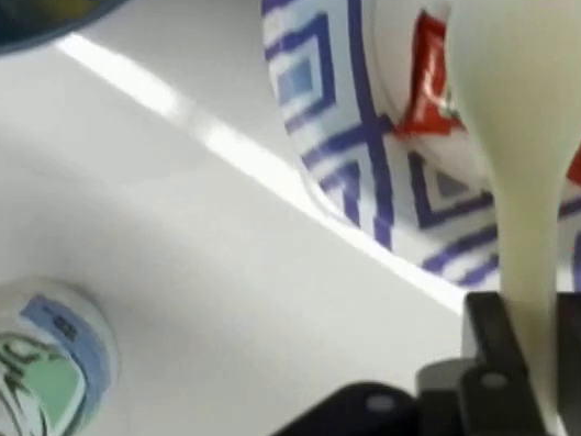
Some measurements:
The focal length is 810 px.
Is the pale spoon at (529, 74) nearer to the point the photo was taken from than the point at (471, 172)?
yes

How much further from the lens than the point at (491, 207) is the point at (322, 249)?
3.8 cm

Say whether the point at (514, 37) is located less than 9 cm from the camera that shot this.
no

